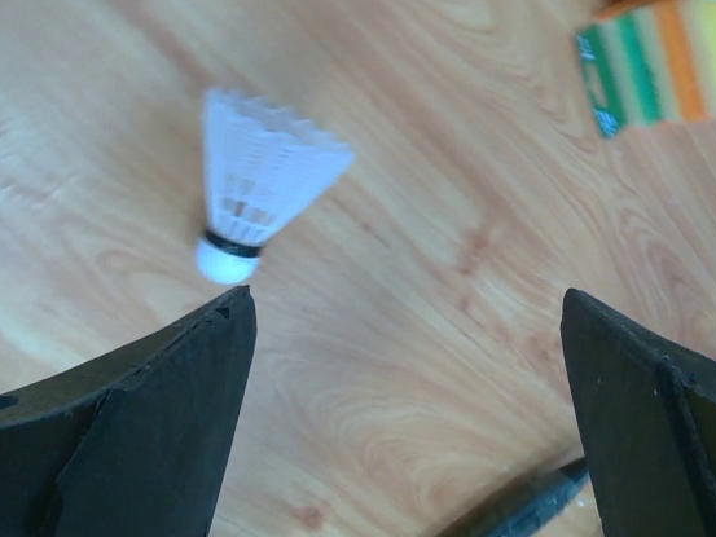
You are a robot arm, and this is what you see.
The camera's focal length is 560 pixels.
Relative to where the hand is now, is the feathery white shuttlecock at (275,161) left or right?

left

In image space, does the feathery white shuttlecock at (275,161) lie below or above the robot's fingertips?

above

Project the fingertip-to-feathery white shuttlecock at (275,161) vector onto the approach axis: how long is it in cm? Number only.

7.7

